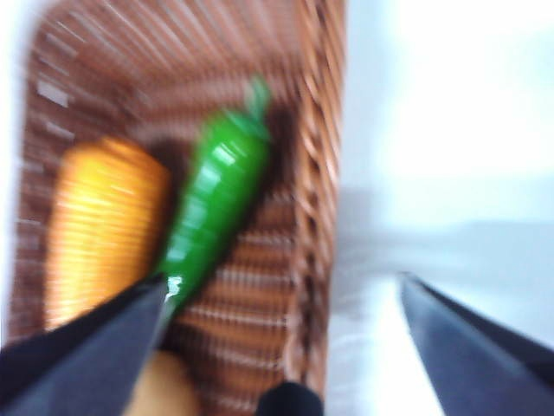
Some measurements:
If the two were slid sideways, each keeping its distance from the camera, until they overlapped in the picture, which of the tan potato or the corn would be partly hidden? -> The corn.
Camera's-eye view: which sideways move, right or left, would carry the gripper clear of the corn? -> Right.
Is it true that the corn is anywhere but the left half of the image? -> No.
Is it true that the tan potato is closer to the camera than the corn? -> Yes.
